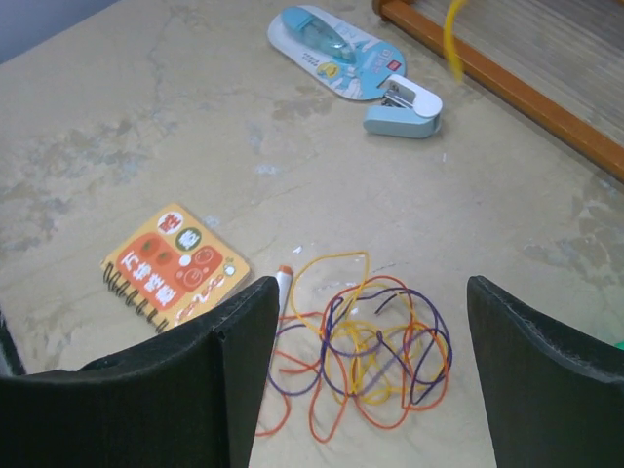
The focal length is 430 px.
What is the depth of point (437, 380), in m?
0.30
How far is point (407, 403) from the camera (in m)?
0.30
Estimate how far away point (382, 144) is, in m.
0.39
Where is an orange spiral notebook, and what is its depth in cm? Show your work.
Location: (175, 270)
Edge pixels: (135, 308), (210, 232)
Apparent size = √((210 - 135)² + (308 - 232)²) = 107 px
Actual size ≈ 8.2 cm
Distance = focal length × actual size / apparent size = 430 × 8.2 / 107 = 33.0 cm
